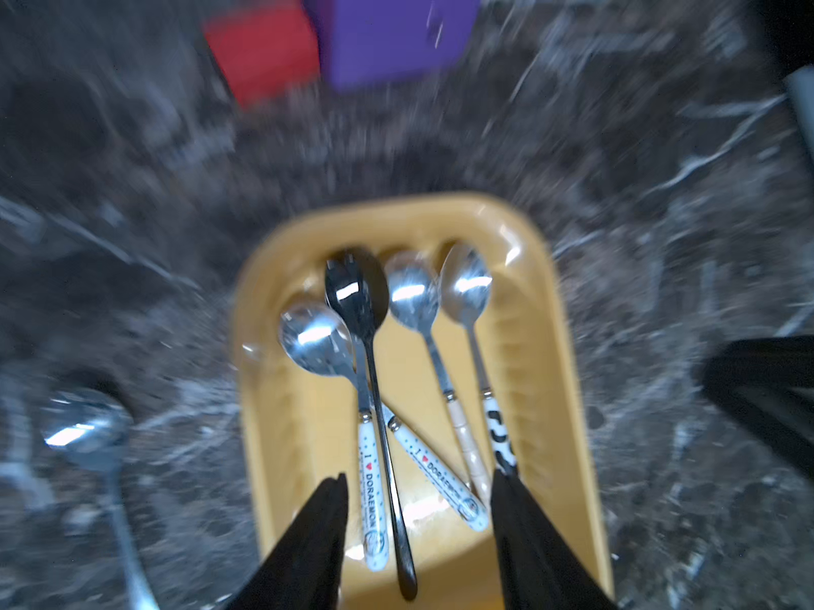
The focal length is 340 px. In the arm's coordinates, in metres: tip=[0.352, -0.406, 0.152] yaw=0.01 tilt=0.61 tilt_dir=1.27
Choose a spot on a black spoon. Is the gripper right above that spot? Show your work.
Black spoon: at (376, 407)
Where the gripper would land: (371, 403)
Offset right in the picture ≈ 0.003 m
Offset up in the picture ≈ -0.002 m
Picture right, in the arm's axes = (cos(yaw), sin(yaw)) = (cos(0.01), sin(0.01)) = (1.000, 0.010)
Picture up, in the arm's axes = (-sin(yaw), cos(yaw)) = (-0.010, 1.000)
Move = offset right × picture right + offset up × picture up = 0.003 × (1.000, 0.010) + (-0.002) × (-0.010, 1.000) = (0.003, -0.002) m
Goal = tip + move = (0.352, -0.406) + (0.003, -0.002) = (0.355, -0.408) m
Distance to move = √(0.003² + (-0.002)²) = 0.004 m
Lined up (within 0.02 m)? 0.004 < 0.02, so yes
